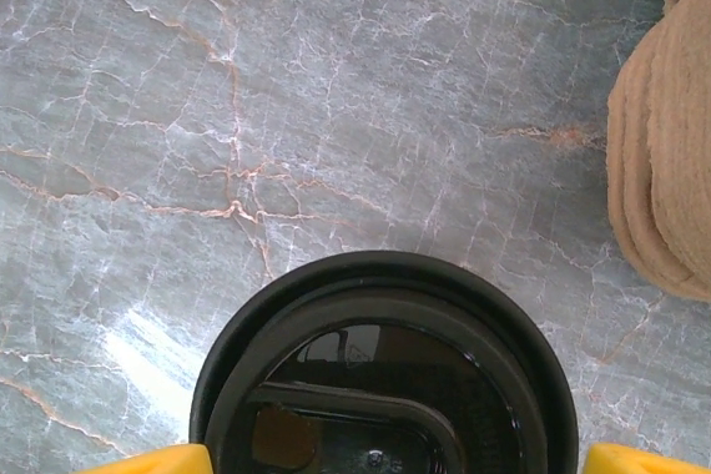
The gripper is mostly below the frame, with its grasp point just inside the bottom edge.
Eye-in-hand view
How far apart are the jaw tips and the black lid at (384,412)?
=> 1.1 cm
